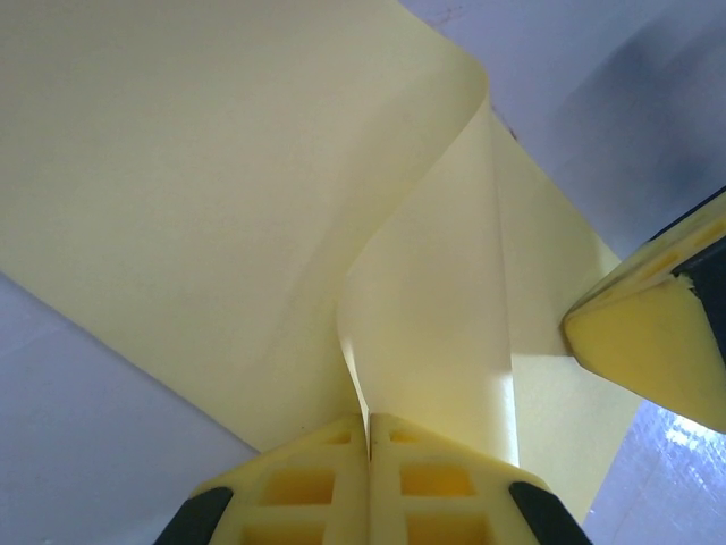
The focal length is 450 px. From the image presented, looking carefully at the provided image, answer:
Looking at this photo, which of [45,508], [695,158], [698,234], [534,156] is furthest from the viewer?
[695,158]

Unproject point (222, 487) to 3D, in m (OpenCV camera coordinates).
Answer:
(-0.021, 0.032, 0.065)

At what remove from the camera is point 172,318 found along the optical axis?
8.7 centimetres

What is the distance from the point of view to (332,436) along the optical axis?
8.1cm

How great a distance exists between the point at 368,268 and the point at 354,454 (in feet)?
0.14

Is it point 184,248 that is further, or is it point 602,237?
point 602,237

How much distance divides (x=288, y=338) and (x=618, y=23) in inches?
5.50

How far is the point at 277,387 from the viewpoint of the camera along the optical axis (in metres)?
0.09

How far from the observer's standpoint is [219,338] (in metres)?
0.09

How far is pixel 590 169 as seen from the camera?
13.1cm

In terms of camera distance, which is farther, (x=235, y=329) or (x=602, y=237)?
(x=602, y=237)

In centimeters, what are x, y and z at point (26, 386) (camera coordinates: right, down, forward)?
(-5.9, 2.0, 7.7)

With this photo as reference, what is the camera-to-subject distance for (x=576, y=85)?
130 mm

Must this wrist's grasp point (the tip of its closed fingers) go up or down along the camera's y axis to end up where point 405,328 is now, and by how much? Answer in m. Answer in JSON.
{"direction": "up", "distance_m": 0.022}

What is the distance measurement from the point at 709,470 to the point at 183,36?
195mm

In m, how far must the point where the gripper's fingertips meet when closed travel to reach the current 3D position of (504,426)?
0.04

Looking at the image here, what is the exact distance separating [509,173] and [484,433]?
68mm

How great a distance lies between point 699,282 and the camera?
0.280ft

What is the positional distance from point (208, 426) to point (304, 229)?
0.04 metres

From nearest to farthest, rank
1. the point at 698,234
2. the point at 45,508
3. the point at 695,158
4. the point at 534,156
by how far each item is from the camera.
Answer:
the point at 45,508 → the point at 698,234 → the point at 534,156 → the point at 695,158

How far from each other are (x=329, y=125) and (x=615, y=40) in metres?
0.10

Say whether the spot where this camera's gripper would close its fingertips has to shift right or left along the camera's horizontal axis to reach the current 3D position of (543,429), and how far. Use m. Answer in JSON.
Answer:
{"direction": "right", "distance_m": 0.047}

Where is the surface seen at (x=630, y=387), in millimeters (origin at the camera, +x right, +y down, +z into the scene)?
(64, 28, 106)

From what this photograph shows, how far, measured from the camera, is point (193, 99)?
0.295 ft

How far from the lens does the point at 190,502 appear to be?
61 mm

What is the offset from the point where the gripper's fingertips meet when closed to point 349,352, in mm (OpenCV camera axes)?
(-5, -17, 6)
